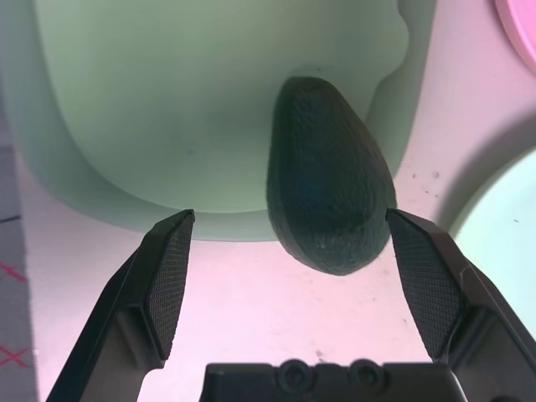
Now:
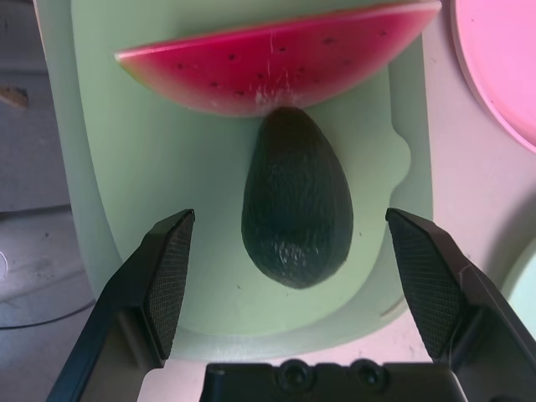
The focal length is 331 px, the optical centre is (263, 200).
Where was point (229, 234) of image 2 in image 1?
[192, 87]
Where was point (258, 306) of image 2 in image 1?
[208, 180]
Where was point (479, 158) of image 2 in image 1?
[480, 63]
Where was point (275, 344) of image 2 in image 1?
[220, 227]
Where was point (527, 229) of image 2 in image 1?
[504, 152]
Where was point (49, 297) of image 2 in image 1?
out of view
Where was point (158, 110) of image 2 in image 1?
out of view
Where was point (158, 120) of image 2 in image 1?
out of view
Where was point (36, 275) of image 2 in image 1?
out of view
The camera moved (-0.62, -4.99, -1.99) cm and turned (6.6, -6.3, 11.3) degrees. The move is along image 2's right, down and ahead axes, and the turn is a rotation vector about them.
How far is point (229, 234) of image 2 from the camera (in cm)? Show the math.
Match in image 1: (192, 87)
Lens distortion: small
Without the rotation = (192, 87) rotated by (-6.6, 6.3, -11.3) degrees = (215, 141)
Disparity in y = 141 − 234 = -93 px
Pixels from centre = 141 − 200 = -59 px
Depth = (focal length × move down − pixels from centre × move ahead) ÷ disparity = (331 × (-4.99) − (-59) × (-1.99)) ÷ (-93) = (-1651.69 − 117.41) ÷ (-93) = -1769.1 ÷ (-93) = 19.0 cm
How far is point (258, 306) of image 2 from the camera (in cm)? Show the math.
Match in image 1: (208, 180)
Lens distortion: small
Without the rotation = (208, 180) rotated by (-6.6, 6.3, -11.3) degrees = (246, 225)
Disparity in y = 225 − 306 = -81 px
Pixels from centre = 225 − 200 = 25 px
Depth = (focal length × move down − pixels from centre × move ahead) ÷ disparity = (331 × (-4.99) − 25 × (-1.99)) ÷ (-81) = (-1651.69 − (-49.75)) ÷ (-81) = -1601.94 ÷ (-81) = 19.8 cm
